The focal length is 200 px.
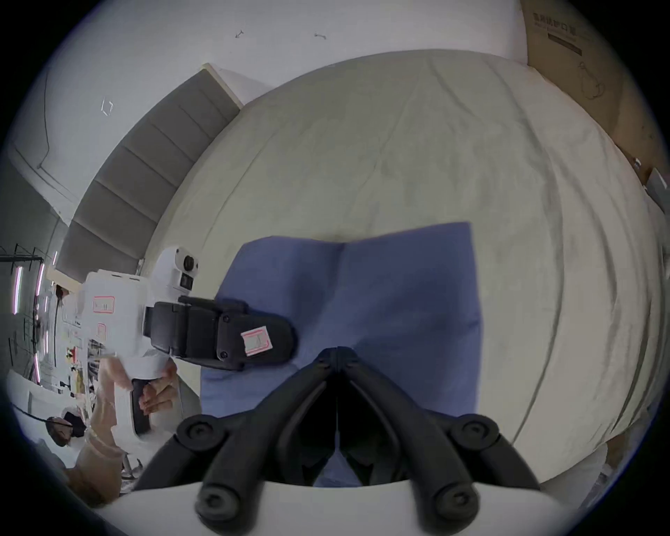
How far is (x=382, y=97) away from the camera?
0.931 ft

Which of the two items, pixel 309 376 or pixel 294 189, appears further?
pixel 294 189

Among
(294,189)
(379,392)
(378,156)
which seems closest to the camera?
(379,392)

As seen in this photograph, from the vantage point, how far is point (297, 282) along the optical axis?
178 mm

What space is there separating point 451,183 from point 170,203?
0.86 m

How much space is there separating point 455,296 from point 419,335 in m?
0.04

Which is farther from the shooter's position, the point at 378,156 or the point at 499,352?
the point at 378,156

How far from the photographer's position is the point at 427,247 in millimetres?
158

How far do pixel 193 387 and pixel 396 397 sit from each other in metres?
0.29

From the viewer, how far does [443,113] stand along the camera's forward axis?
213 mm

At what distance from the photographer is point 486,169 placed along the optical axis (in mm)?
160

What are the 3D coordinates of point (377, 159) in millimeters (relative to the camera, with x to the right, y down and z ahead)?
(53, -136, 220)

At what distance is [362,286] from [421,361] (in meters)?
0.08

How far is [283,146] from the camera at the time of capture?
1.068 feet

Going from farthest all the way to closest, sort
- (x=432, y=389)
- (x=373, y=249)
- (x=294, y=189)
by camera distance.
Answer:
(x=294, y=189) > (x=373, y=249) > (x=432, y=389)

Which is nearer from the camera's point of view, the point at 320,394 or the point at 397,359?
the point at 320,394

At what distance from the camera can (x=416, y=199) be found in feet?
0.59

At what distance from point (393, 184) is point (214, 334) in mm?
219

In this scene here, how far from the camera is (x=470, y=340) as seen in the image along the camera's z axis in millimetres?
120

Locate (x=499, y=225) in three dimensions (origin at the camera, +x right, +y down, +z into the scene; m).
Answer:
(0.151, -0.040, 0.138)

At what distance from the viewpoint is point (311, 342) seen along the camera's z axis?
0.16 meters

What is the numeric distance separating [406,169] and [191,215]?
465 millimetres

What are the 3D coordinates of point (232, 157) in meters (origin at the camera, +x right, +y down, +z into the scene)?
(-0.268, -0.288, 0.421)
